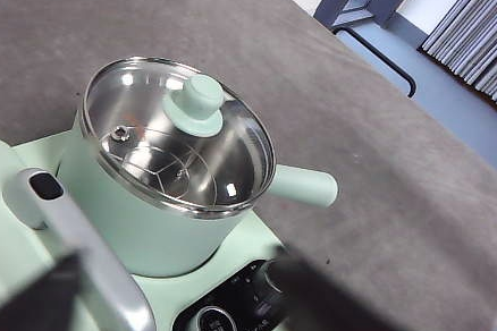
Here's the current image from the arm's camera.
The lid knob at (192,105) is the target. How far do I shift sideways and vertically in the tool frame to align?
right 0.8 cm / down 3.6 cm
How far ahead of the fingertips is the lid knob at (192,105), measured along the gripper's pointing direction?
roughly 24.6 cm
